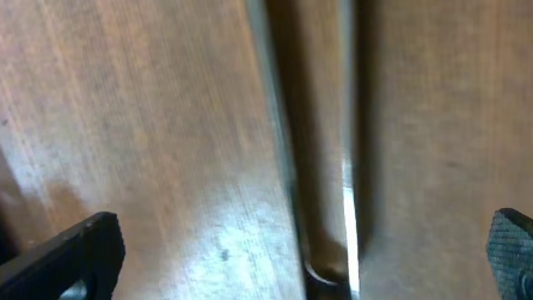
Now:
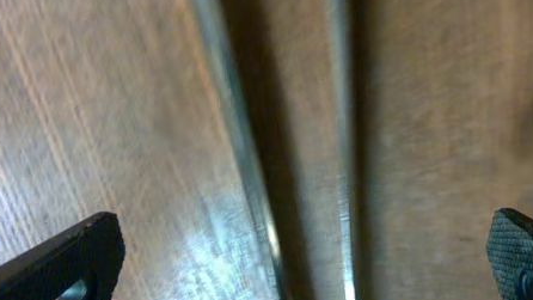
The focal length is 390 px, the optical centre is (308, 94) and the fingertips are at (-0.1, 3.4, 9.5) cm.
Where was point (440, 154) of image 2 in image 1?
[431, 85]
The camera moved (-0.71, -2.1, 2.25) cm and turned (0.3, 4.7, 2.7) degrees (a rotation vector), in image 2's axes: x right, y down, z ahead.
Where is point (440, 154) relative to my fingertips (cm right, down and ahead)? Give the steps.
Same point in image 1: (431, 85)
Lens distortion: small
With the camera's turn undone = (431, 85) rotated by (-0.3, -4.7, -2.7) degrees = (396, 82)
Shift in y = 82 - 154 = -72 px
Pixels from centre = 82 - 94 = -12 px
Depth = (focal length × move down - pixels from centre × move ahead) / shift = (390 × (-2.1) - (-12) × 2.25) / (-72) = (-819 - (-27)) / (-72) = -792 / (-72) = 11.0 cm
Right of the camera = (x - centre x) × depth / focal length = (440 - 308) × 11.0 / 390 = 3.7 cm
Down from the camera = (y - centre y) × depth / focal length = (154 - 94) × 11.0 / 390 = 1.7 cm
Offset = (right, down, depth) - fingertips = (3.7, 1.7, 11.0) - (-0.1, 3.4, 9.5) = (3.8, -1.7, 1.5) cm
Would closing now pinch that exact spot? no
